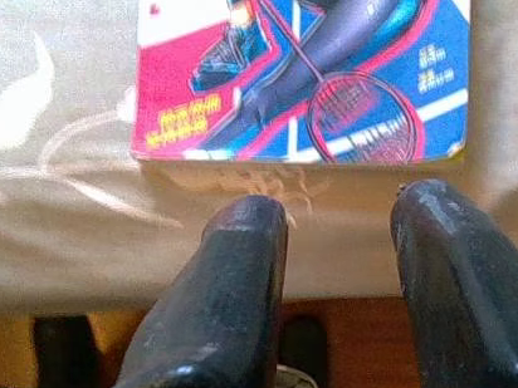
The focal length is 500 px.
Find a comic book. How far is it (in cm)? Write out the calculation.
Location: (283, 55)
Opposite edges: (138, 57), (468, 57)
Span in pixels = 468 - 138 = 330 px
Real span ≈ 14.9 cm
Depth = focal length * real span / span in pixels = 500 * 14.9 / 330 = 22.6 cm
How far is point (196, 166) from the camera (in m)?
0.230
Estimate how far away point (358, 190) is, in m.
0.235
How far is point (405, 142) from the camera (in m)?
0.223
